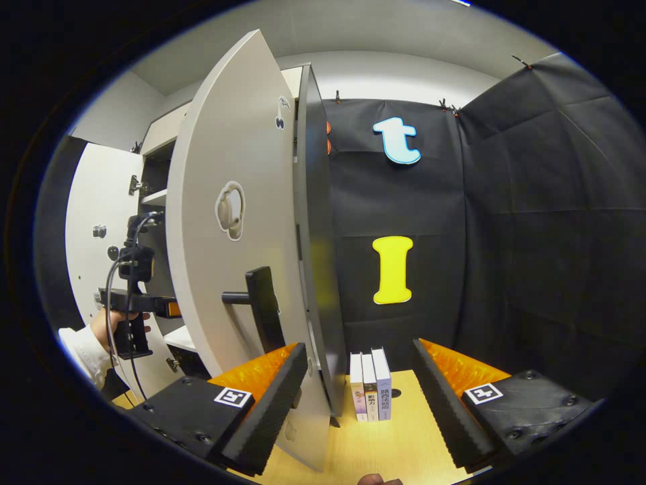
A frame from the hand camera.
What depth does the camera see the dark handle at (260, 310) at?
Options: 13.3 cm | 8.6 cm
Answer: 13.3 cm
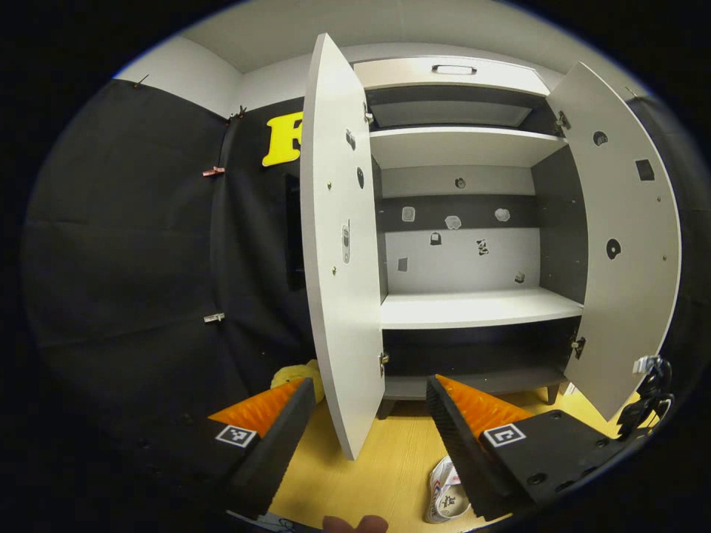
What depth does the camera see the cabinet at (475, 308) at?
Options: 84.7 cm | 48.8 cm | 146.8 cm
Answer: 48.8 cm
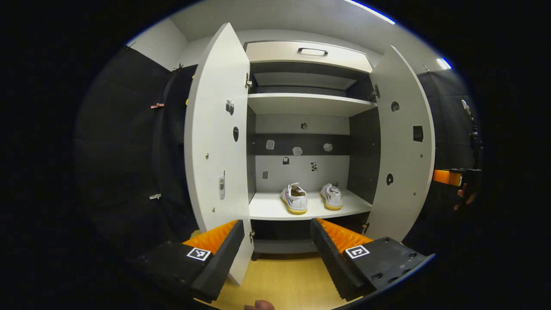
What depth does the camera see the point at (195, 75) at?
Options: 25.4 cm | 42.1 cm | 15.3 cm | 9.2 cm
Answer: 15.3 cm
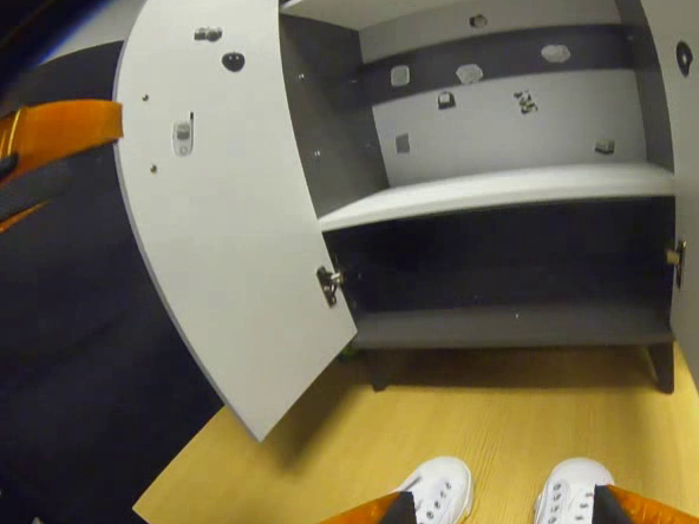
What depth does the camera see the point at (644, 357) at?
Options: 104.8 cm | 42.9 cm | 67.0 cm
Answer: 42.9 cm
